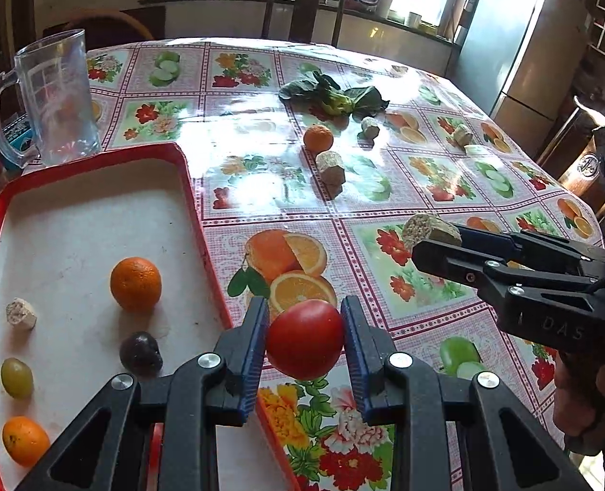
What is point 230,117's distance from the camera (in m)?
0.35

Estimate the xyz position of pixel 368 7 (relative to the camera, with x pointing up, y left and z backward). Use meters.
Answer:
(1.338, -0.380, -1.240)

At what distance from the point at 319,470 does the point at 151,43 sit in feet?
1.93

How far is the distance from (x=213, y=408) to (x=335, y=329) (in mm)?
54

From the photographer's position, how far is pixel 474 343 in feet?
0.68

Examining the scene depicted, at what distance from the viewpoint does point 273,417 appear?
0.15m

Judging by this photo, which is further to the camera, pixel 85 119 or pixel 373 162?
pixel 373 162

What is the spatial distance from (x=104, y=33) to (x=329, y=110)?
1565 millimetres

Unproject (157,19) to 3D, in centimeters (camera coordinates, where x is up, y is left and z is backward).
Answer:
(117.1, 77.1, -106.4)

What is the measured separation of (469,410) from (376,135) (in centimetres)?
37.5

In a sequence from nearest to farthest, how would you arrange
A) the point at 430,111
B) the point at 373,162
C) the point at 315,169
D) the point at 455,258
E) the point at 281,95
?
the point at 455,258, the point at 315,169, the point at 373,162, the point at 281,95, the point at 430,111

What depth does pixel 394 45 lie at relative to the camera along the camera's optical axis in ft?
4.60

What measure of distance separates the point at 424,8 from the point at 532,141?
1.06m

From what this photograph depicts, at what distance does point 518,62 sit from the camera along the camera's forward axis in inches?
37.77

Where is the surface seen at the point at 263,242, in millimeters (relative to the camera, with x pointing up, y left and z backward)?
(3, 31, -238)

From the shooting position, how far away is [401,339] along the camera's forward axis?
0.20m

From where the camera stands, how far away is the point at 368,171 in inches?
13.02

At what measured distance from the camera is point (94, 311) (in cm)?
16.7

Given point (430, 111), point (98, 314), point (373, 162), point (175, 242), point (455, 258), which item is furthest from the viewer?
point (430, 111)

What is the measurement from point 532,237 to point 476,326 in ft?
0.33

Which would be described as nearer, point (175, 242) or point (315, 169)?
point (175, 242)

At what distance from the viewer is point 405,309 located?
21.9 centimetres

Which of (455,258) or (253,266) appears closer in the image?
(455,258)
